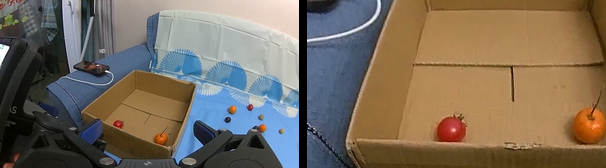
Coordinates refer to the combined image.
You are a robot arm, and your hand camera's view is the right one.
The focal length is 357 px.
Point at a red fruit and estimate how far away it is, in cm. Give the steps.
Position in the image: (451, 128)
Edges: (436, 128), (467, 128)
Apparent span = 467 - 436 = 31 px
Physical span ≈ 3.3 cm
Depth = focal length * physical span / apparent span = 357 * 3.3 / 31 = 38.0 cm
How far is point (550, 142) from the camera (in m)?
0.384
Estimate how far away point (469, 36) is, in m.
0.513
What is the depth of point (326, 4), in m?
0.364
